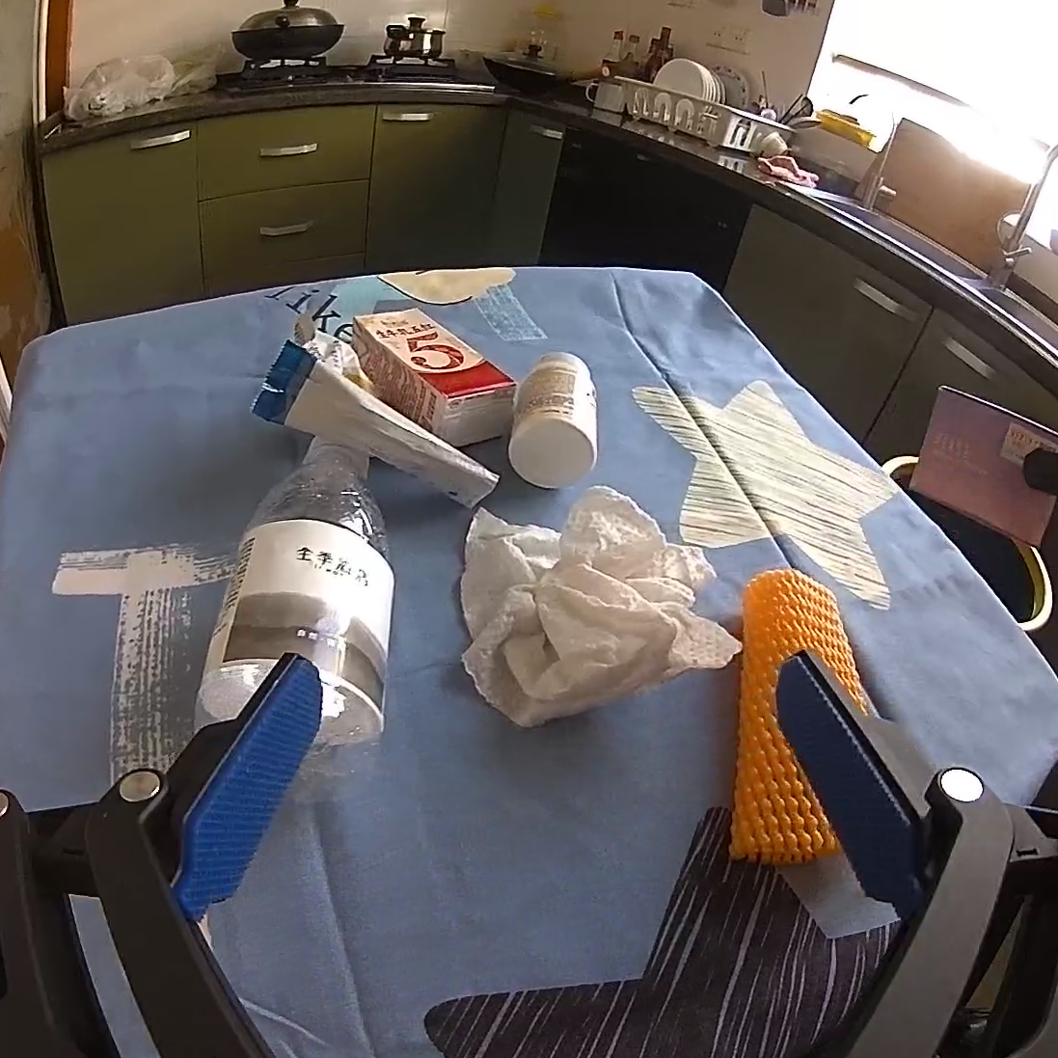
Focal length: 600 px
Q1. Which side of the flattened tube is the white jar not on, left or right?
A1. left

Q2. If a bug swapped left and right in a detector, which object would it wrongly call the right one, the white jar or the flattened tube?
A2. the flattened tube

